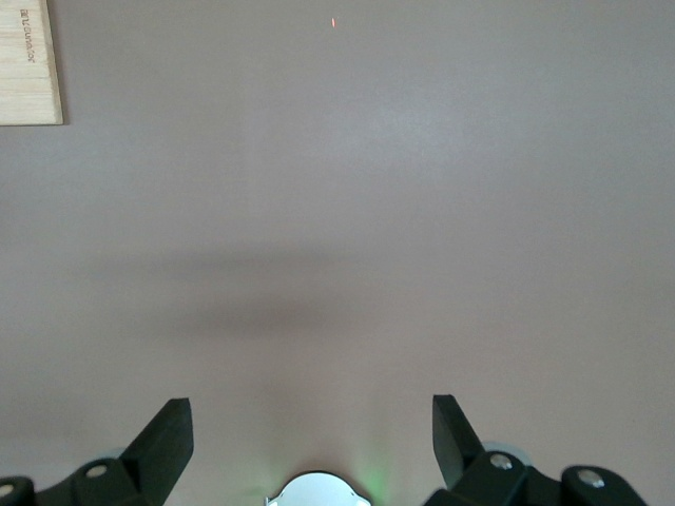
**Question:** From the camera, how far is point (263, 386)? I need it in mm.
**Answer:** Roughly 692 mm from the viewpoint.

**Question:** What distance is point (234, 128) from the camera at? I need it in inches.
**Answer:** I'd estimate 24.2 in.

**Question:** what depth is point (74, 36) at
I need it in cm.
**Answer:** 59.5 cm or so.

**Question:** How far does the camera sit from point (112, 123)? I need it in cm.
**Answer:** Approximately 61.7 cm.

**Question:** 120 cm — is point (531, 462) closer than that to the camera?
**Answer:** yes

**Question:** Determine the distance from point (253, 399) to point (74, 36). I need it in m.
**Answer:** Straight line: 0.627 m.

